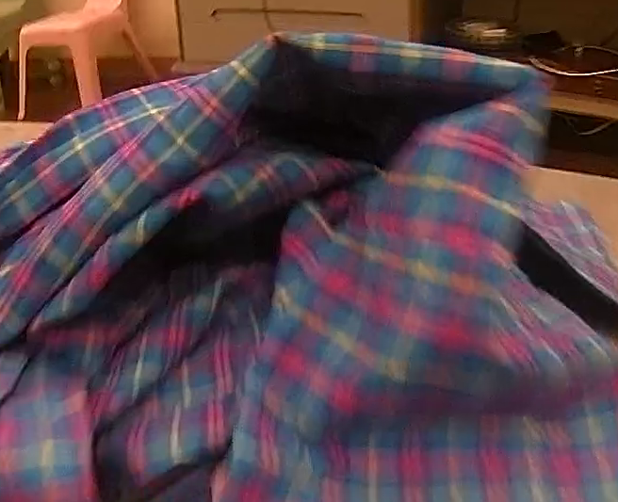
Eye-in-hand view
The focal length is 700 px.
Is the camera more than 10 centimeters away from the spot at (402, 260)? Yes.
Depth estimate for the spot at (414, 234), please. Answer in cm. 21.3 centimeters.
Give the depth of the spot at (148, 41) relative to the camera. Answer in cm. 217.9 centimeters.
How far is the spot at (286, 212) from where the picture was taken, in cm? 26.6 centimeters.
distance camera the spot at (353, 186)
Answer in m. 0.270 meters.
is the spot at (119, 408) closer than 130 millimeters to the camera No.
